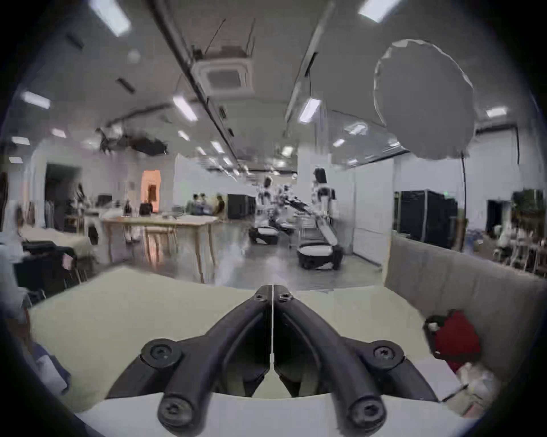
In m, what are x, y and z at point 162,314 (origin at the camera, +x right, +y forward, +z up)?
(-0.506, 0.538, -0.437)

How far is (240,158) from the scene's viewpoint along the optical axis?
589.7 centimetres

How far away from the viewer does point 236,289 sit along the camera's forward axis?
0.865 meters

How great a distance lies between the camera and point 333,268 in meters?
2.251

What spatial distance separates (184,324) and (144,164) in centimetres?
782.3

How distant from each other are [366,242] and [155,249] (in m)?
3.996

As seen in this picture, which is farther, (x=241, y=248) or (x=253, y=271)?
(x=241, y=248)

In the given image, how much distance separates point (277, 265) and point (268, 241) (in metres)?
1.360

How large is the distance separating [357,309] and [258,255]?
227.1cm

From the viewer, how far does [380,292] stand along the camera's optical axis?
0.743m

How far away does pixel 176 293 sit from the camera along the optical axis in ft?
2.383

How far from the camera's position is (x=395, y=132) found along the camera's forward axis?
0.857 m

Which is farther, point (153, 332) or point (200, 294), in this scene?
point (200, 294)

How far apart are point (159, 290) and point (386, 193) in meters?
2.865

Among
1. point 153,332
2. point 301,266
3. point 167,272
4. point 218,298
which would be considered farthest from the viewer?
point 301,266

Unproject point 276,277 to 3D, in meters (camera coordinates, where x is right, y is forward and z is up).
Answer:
(0.038, 1.998, -0.758)

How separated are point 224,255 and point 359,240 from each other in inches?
97.50

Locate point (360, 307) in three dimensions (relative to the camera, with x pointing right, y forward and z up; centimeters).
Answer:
(43.3, 65.1, -44.2)

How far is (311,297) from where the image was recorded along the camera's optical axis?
799 mm

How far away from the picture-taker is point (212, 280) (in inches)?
71.98

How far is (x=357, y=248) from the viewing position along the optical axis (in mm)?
2756

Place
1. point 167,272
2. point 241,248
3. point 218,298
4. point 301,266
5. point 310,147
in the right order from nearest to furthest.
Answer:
point 218,298
point 167,272
point 301,266
point 241,248
point 310,147

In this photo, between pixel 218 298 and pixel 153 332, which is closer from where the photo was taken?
pixel 153 332
